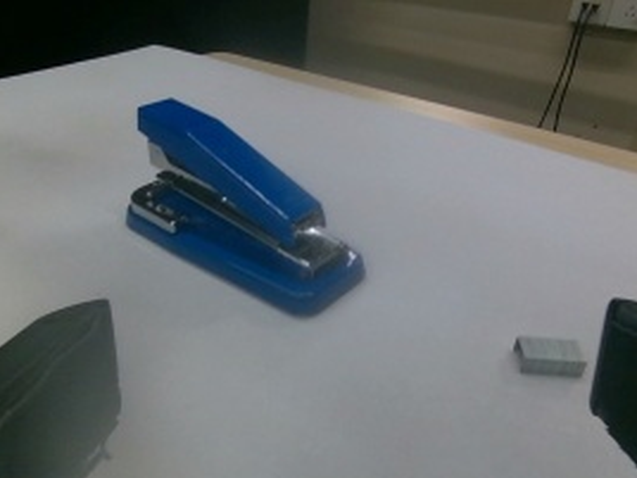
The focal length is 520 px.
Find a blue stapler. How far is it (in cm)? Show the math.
Pixel: (222, 208)
Opposite edges: (207, 267), (268, 162)
Size in the image = sqrt((268 - 207)^2 + (267 - 162)^2) = 121 px
Real size: about 5.7 cm
Depth = focal length * real size / size in the image = 520 * 5.7 / 121 = 24.5 cm
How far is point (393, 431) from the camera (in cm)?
17.7
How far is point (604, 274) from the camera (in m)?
0.254
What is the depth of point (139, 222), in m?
0.273
